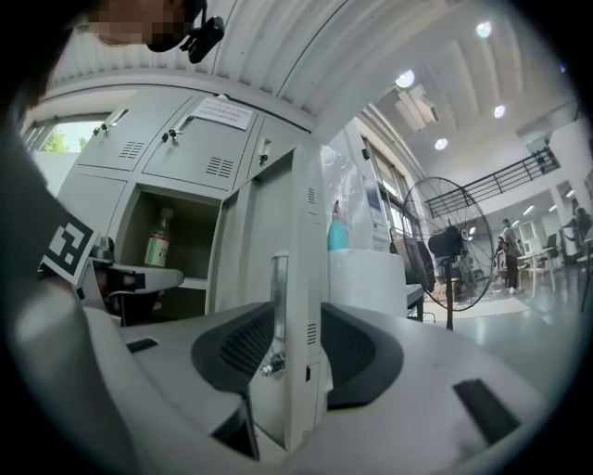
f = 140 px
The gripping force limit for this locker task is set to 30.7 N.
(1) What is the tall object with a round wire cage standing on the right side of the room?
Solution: The tall object with a round wire cage is a fan.
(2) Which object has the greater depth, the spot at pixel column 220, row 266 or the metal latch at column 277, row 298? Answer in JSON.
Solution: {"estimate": "spot at pixel column 220, row 266"}
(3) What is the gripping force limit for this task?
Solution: The gripping force limit for this task is 30.7 N.
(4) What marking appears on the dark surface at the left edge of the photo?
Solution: A black and white square marker with a blocky pattern appears there.
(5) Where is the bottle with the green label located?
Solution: The bottle with the green label is inside the open locker compartment.
